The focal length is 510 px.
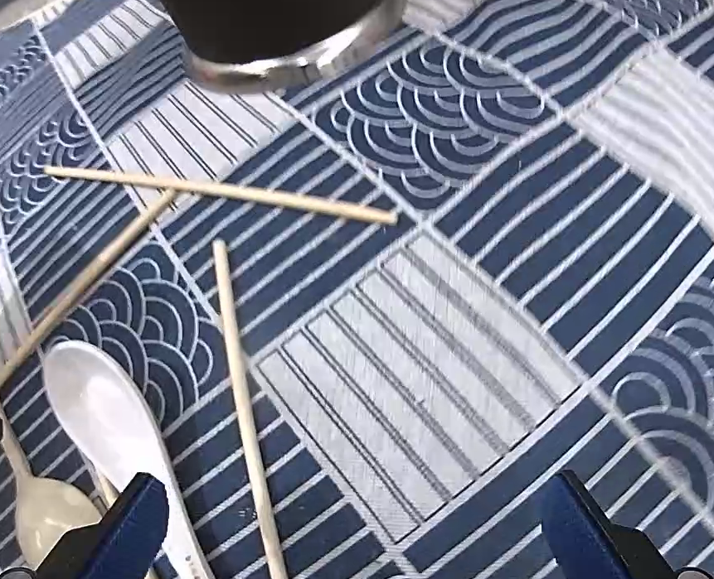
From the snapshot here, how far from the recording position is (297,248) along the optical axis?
0.18m

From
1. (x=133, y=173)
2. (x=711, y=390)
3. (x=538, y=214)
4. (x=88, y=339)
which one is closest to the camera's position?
(x=711, y=390)

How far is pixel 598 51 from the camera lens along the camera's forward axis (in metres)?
0.19

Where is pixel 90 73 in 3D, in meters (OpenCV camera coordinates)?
(-0.161, -0.137, 0.264)

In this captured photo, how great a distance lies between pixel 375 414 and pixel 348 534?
0.120 ft

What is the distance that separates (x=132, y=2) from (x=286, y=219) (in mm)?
249

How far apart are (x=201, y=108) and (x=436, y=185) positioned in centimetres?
12.0

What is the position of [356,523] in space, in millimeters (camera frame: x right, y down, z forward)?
(0, 66, 135)

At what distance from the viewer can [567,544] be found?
0.294 ft

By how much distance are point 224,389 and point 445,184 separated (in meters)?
0.10

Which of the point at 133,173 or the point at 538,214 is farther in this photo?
the point at 133,173

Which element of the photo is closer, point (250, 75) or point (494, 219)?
point (494, 219)

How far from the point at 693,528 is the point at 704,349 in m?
0.06

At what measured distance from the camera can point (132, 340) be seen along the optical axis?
17.7cm

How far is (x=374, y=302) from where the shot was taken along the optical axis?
16.2cm

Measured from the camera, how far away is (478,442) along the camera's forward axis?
137mm

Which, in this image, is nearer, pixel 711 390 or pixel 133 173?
pixel 711 390

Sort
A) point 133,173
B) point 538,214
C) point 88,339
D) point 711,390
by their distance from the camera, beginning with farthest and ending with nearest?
point 133,173 > point 88,339 > point 538,214 > point 711,390

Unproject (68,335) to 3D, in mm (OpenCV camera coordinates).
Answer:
(-119, 16, 186)

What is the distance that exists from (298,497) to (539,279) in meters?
0.10

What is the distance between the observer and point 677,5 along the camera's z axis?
0.19 m

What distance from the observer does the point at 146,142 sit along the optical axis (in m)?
0.22

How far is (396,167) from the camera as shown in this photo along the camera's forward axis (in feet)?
0.59
